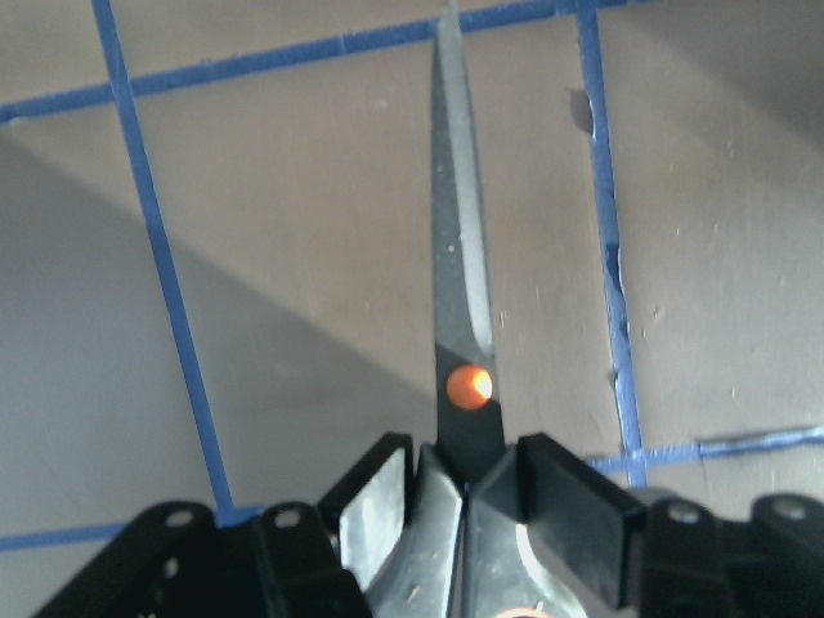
Q: What does the orange pivot at (470, 380) measure across (mm)? Number only.
A: 10
Q: Please report the distance between the lens and the orange pivot at (470, 380). Measure in mm. Number only.
A: 140
